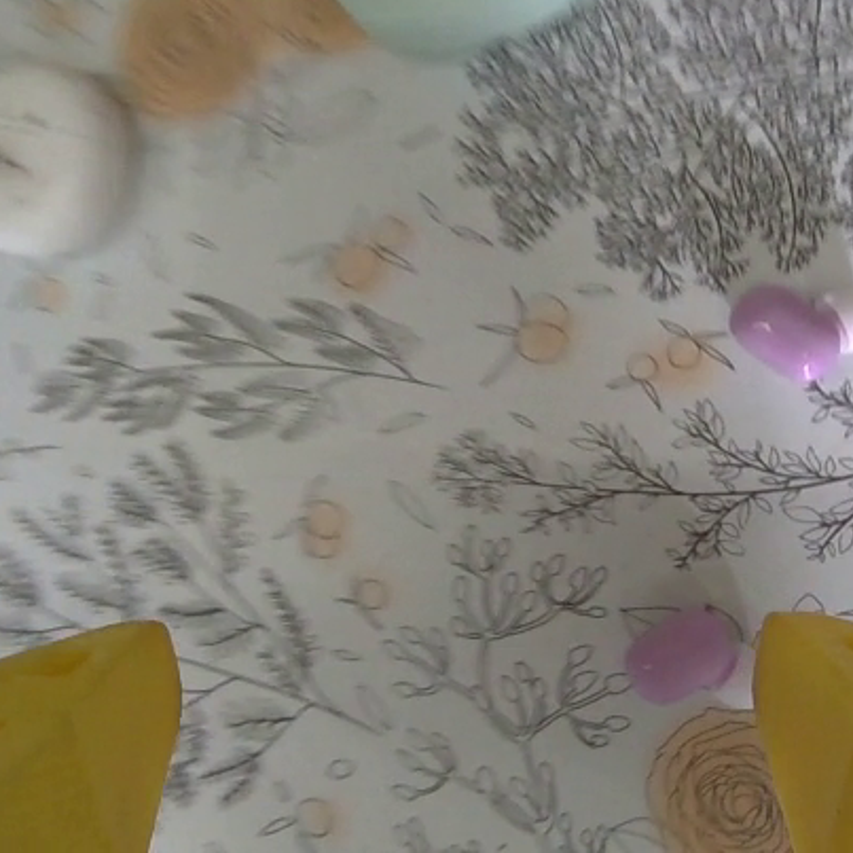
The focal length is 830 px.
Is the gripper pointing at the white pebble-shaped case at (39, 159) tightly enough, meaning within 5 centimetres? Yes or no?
no

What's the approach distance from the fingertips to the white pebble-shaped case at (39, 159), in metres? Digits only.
0.130

